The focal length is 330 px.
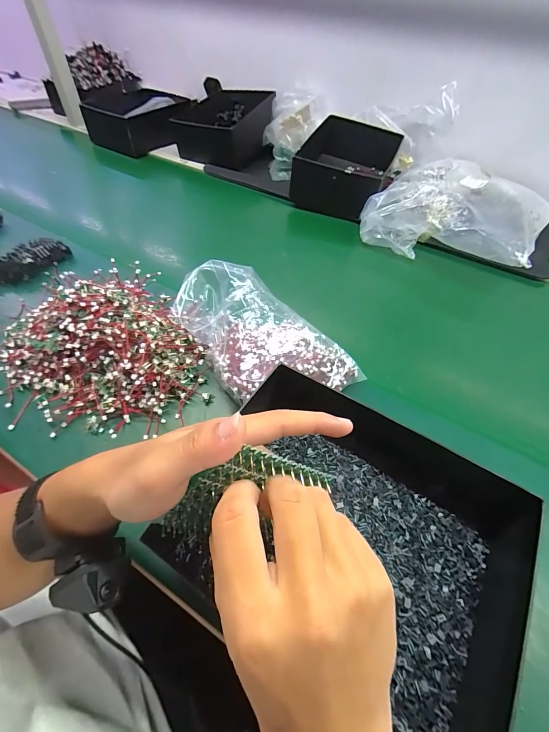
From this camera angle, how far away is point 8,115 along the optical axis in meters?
1.102

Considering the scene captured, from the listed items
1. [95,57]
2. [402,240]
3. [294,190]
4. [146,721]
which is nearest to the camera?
[146,721]

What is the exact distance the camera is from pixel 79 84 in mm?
1003

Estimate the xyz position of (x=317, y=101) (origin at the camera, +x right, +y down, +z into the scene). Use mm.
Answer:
(107, -655, 820)

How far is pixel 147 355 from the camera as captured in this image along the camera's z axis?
1.271 feet

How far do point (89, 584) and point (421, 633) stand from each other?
0.232 metres

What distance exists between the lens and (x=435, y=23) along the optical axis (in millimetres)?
734

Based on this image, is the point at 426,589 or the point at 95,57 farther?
the point at 95,57

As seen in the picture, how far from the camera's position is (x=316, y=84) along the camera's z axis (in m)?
0.995

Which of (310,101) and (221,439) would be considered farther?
(310,101)

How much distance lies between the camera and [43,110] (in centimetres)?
109.2

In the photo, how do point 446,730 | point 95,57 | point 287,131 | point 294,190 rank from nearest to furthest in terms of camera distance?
point 446,730, point 294,190, point 287,131, point 95,57

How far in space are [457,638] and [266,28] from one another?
1.264 m

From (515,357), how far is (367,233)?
363mm

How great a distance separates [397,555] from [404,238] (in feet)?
1.844

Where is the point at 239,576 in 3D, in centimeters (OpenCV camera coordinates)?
(-1.3, 7.9, 12.5)

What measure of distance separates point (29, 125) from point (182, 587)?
1429 mm

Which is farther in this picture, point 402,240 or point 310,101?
point 310,101

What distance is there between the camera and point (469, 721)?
215mm

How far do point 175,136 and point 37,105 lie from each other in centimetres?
65.9

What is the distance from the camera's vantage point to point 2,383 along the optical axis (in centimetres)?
41.0

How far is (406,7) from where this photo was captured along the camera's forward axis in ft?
2.375

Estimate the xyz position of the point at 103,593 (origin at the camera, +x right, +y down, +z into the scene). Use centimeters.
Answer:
(-11.1, 14.8, 21.6)
